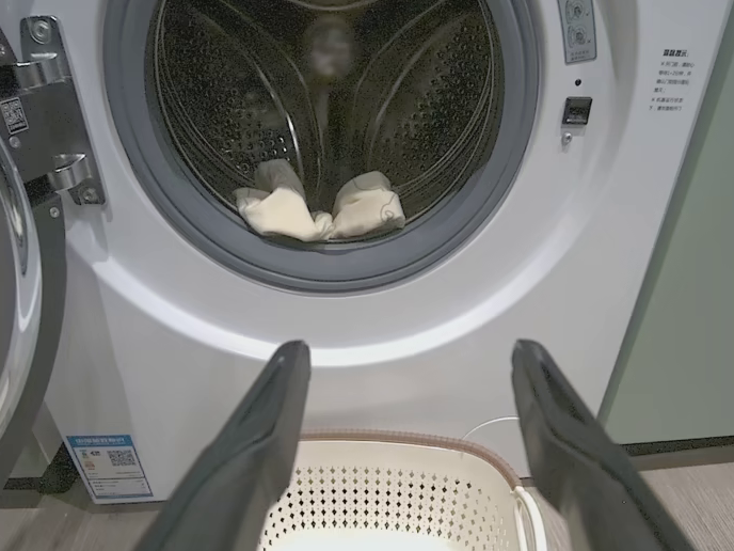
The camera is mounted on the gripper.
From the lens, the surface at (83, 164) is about 427 mm away.
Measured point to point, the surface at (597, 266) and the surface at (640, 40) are 201 mm apart.
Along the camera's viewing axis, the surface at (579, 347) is 536 mm out.
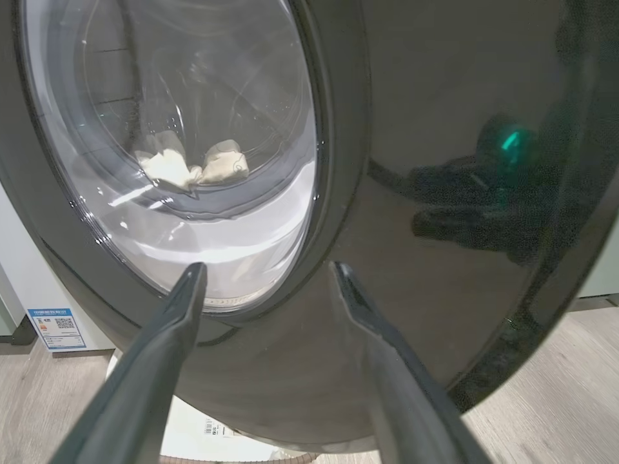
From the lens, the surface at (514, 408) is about 656 mm away.
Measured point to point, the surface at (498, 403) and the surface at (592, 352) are 361 mm apart.
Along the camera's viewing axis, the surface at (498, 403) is 658 mm out.
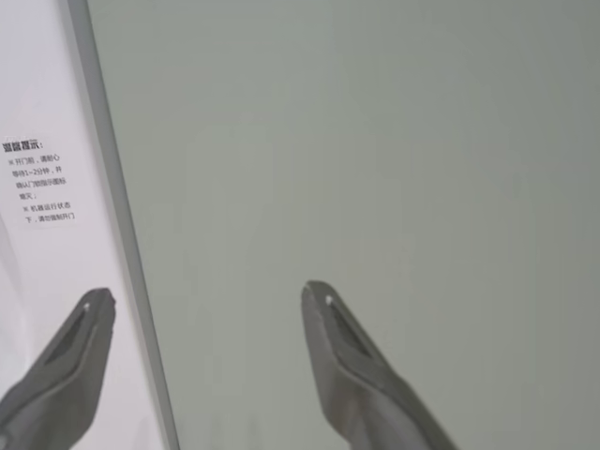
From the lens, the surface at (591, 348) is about 316 mm away.
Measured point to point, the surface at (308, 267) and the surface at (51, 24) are 184 mm apart.
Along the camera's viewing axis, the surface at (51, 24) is 201 mm out.
